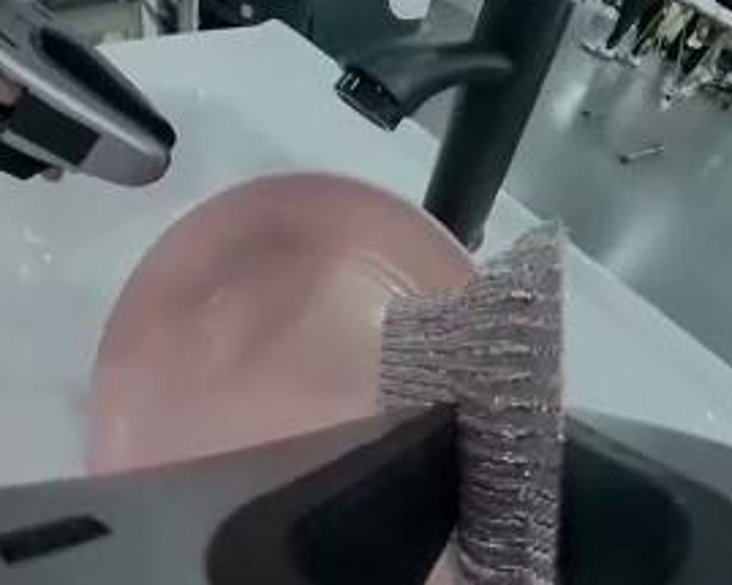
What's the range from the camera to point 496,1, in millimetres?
Approximately 134 mm.

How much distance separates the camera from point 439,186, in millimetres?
I'd say 205 mm.

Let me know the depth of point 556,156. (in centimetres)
Looks like 131.5 cm.

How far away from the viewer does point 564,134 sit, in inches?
It's 56.5 in away.

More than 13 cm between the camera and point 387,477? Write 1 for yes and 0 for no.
0

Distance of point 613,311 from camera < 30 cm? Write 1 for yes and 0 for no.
1

